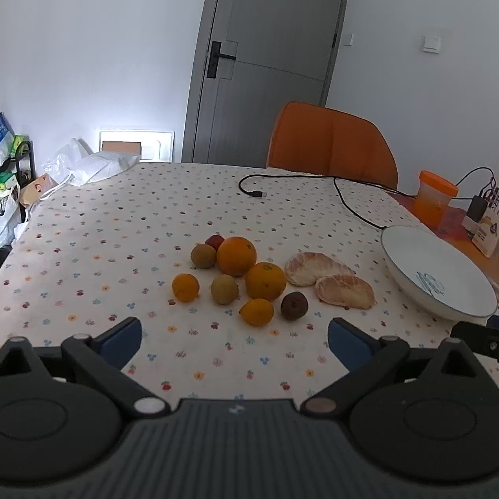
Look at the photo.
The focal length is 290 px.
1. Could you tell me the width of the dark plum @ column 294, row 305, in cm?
2.7 centimetres.
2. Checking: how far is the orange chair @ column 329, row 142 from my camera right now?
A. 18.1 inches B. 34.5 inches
B.
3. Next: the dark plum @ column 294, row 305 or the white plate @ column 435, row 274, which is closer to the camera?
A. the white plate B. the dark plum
B.
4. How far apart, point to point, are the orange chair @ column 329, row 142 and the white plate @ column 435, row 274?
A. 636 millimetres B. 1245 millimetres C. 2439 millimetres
A.
